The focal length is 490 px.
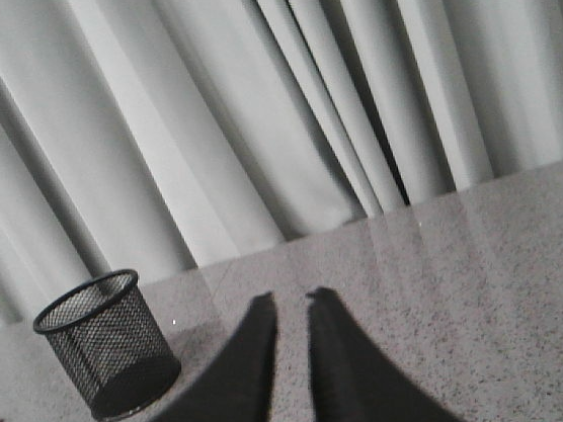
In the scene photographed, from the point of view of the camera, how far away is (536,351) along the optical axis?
307 mm

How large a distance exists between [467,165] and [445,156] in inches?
1.68

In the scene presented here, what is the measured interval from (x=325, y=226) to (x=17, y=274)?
474mm

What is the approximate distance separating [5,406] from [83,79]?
1.279 ft

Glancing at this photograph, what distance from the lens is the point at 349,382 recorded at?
0.253 ft

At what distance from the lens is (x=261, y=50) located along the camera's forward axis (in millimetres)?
603

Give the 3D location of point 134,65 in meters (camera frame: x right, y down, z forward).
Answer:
(-0.174, -0.173, 0.589)

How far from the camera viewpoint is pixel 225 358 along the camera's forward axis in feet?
0.274

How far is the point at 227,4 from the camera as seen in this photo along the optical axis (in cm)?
59.3

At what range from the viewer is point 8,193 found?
67.4 centimetres

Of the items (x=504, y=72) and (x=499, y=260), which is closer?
(x=499, y=260)

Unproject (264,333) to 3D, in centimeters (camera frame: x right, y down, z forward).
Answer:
(-0.3, 2.2, 9.0)

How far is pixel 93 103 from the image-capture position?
25.79 inches

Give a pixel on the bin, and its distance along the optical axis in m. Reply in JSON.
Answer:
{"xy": [104, 346], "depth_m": 0.401}

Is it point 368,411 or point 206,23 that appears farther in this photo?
point 206,23

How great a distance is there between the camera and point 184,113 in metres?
0.610

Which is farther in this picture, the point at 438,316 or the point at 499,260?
the point at 499,260

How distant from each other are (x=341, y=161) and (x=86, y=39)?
35.5 centimetres
